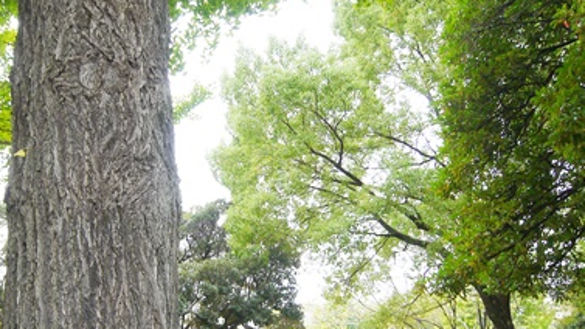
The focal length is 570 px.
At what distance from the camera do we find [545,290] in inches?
332

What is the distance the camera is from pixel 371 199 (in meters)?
11.5

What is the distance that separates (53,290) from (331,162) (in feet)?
36.8

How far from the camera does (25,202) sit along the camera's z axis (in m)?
1.97

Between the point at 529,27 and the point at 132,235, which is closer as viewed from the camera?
the point at 132,235

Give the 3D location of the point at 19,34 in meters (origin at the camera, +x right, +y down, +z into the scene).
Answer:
(-1.10, -0.52, 2.21)

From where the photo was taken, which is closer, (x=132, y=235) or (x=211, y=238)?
(x=132, y=235)

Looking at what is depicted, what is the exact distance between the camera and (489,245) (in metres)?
7.51

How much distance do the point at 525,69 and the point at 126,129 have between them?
6372mm

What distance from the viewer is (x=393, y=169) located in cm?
1178

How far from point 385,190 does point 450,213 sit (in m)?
1.67

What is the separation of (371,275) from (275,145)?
4.20 metres

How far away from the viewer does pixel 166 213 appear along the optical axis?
208cm

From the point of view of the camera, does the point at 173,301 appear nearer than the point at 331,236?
Yes

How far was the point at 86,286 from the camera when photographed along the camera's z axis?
1.85 m

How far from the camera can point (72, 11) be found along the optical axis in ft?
7.00

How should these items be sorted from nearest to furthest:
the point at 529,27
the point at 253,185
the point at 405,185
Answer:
the point at 529,27, the point at 405,185, the point at 253,185

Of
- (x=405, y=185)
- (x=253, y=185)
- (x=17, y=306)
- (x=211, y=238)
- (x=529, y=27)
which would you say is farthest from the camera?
(x=211, y=238)

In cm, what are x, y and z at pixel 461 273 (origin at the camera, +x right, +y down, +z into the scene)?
(224, 144, 802)

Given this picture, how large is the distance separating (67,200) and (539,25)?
684cm

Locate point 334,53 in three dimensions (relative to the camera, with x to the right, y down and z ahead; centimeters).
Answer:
(95, -258, 1325)

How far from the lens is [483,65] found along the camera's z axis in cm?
738

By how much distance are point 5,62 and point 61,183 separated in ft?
20.8
